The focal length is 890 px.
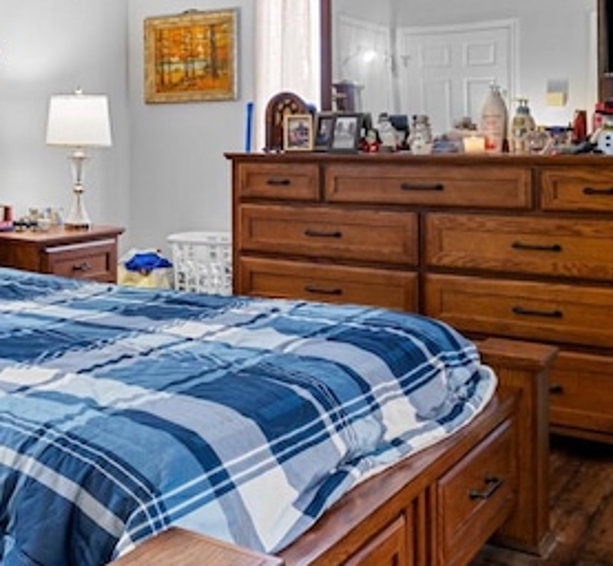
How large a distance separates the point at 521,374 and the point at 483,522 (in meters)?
0.39

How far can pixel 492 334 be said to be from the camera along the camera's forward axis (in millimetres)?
3543

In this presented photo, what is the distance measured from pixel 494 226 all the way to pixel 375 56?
4.17 feet

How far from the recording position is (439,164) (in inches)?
140

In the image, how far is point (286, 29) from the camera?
176 inches

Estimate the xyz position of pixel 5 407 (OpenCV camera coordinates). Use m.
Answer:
(-0.55, 0.23, 1.63)

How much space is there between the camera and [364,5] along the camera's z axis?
170 inches

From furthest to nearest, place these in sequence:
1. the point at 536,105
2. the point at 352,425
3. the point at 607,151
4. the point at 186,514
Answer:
the point at 536,105 > the point at 607,151 > the point at 352,425 > the point at 186,514

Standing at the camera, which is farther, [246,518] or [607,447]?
[607,447]

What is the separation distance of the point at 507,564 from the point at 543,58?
2239 mm

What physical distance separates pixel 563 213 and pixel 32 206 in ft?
8.50

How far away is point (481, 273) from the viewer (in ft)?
11.6

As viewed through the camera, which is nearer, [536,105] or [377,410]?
[377,410]

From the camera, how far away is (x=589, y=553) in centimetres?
266

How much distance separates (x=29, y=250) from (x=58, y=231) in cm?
33

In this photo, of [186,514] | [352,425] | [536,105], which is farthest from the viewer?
[536,105]

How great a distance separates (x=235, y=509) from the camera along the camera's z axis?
150 cm

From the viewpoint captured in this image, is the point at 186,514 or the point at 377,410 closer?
the point at 186,514

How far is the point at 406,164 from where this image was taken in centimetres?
362

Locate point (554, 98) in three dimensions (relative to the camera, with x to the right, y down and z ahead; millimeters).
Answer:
(1062, -806, 3908)

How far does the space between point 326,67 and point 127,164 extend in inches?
54.8

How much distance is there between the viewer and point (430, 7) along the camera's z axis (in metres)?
4.15

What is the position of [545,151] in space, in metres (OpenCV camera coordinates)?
(0.90, -0.51, 3.48)
